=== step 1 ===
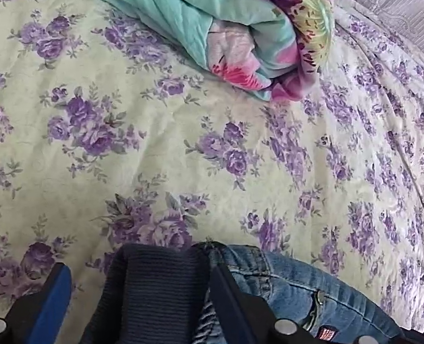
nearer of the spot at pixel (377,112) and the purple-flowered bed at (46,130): the purple-flowered bed at (46,130)
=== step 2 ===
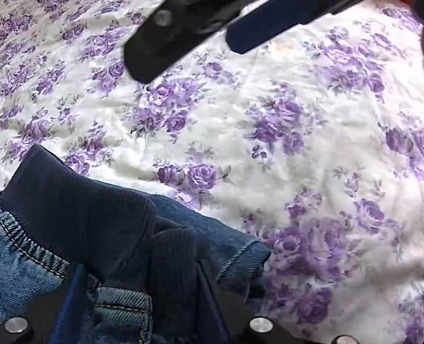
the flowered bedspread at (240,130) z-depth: 20.5 centimeters
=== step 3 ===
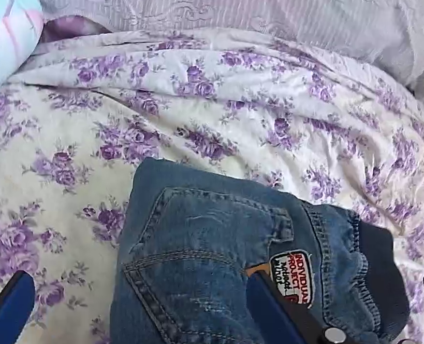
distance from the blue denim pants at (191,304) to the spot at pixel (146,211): 6.9 centimeters
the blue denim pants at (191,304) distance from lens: 14.1 centimeters
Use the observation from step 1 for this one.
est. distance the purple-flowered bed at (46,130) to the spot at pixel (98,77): 5.4 centimeters
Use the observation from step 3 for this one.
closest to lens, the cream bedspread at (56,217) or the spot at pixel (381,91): the cream bedspread at (56,217)
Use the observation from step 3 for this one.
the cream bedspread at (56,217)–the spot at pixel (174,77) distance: 19.0 centimeters
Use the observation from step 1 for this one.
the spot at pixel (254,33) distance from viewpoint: 21.7 centimeters
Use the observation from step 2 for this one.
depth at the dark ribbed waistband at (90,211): 11.1 centimeters
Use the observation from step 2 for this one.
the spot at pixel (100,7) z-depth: 39.2 centimeters
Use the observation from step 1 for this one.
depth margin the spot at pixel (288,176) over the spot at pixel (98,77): 6.4 centimeters
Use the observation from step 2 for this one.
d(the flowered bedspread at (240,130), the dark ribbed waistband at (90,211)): 12.4 centimeters
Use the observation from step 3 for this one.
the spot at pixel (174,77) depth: 30.7 centimeters
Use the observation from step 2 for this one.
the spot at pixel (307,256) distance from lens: 14.6 centimeters
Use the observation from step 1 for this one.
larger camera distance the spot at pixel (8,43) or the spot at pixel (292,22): the spot at pixel (292,22)
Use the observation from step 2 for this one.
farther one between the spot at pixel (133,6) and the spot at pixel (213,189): the spot at pixel (133,6)
